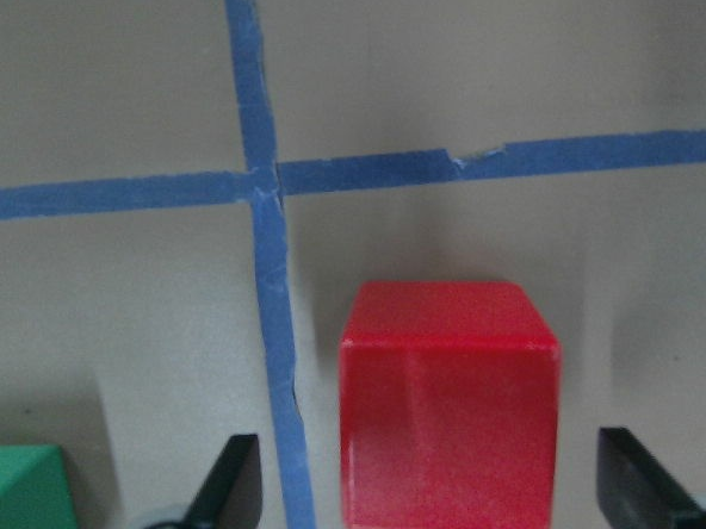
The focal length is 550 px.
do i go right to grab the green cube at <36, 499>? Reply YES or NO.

NO

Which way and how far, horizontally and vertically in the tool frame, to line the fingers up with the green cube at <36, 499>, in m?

In the tool frame, pointing the fingers straight at the green cube at <36, 499> calls for a shift of 0.121 m to the left and 0.023 m down.

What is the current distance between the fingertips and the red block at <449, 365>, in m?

The separation between the fingertips and the red block at <449, 365> measures 0.050 m.

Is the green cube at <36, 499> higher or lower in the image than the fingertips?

In the image, the green cube at <36, 499> appears lower than the fingertips.

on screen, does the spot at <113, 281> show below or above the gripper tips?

In the camera image, the spot at <113, 281> is above the gripper tips.

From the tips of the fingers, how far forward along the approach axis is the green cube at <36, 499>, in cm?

Moving straight along its axis, the tool tip reaches the level of the green cube at <36, 499> after 1.1 cm.

